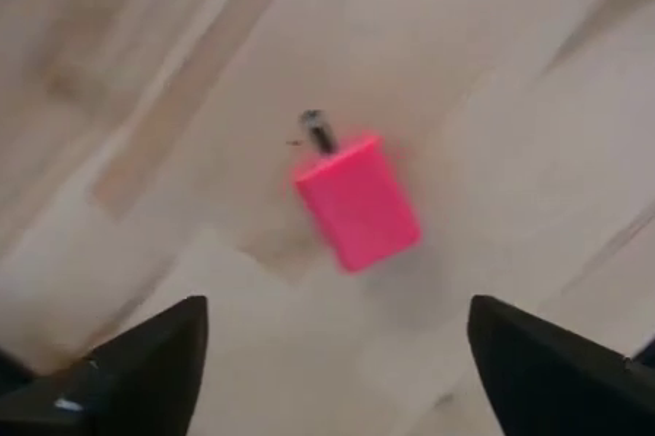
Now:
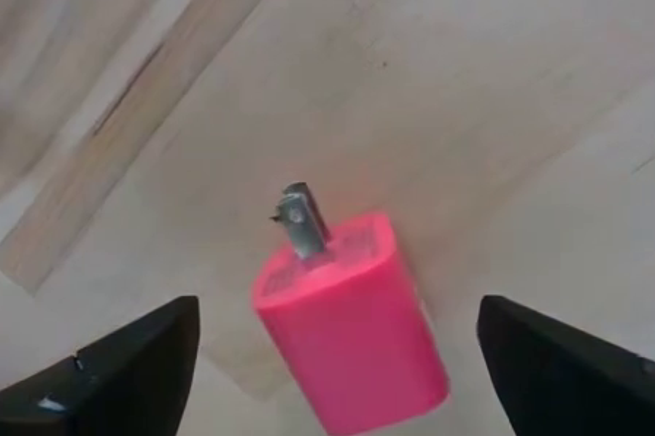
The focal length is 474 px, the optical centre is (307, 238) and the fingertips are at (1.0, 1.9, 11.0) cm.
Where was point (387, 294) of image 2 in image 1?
[380, 163]
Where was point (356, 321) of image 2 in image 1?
[363, 183]
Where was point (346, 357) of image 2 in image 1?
[358, 210]
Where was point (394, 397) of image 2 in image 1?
[389, 234]
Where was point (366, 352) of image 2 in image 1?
[370, 204]
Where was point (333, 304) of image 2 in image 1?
[347, 173]
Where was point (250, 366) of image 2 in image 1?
[283, 258]
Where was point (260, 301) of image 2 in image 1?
[296, 177]
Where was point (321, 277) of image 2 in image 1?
[338, 159]
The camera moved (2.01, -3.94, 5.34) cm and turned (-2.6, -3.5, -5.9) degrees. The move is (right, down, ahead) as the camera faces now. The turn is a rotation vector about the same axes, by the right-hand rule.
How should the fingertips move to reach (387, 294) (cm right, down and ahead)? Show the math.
Match in image 1: (380, 163)
Lens distortion: small
Corrected for the turn = (380, 163) rotated by (2.6, 3.5, 5.9) degrees = (419, 149)
Disparity in y = 149 - 294 = -145 px
Pixels from centre = 149 - 238 = -89 px
Depth = (focal length * move down - pixels from centre * move ahead) / disparity = (474 * (-3.94) - (-89) * 5.34) / (-145) = (-1867.56 - (-475.26)) / (-145) = -1392.3 / (-145) = 9.6 cm
Right of the camera = (x - centre x) * depth / focal length = (387 - 307) * 9.6 / 474 = 1.6 cm
Down from the camera = (y - centre y) * depth / focal length = (294 - 238) * 9.6 / 474 = 1.1 cm
Offset = (right, down, depth) - fingertips = (1.6, 1.1, 9.6) - (1.0, 1.9, 11.0) = (0.6, -0.8, -1.4) cm
Between the fingers? maybe
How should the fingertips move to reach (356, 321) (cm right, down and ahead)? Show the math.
Match in image 1: (363, 183)
Lens distortion: small
Corrected for the turn = (363, 183) rotated by (2.6, 3.5, 5.9) degrees = (400, 168)
Disparity in y = 168 - 321 = -153 px
Pixels from centre = 168 - 238 = -70 px
Depth = (focal length * move down - pixels from centre * move ahead) / disparity = (474 * (-3.94) - (-70) * 5.34) / (-153) = (-1867.56 - (-373.8)) / (-153) = -1493.76 / (-153) = 9.8 cm
Right of the camera = (x - centre x) * depth / focal length = (356 - 307) * 9.8 / 474 = 1.0 cm
Down from the camera = (y - centre y) * depth / focal length = (321 - 238) * 9.8 / 474 = 1.7 cm
Offset = (right, down, depth) - fingertips = (1.0, 1.7, 9.8) - (1.0, 1.9, 11.0) = (0.0, -0.2, -1.2) cm
Between the fingers? yes
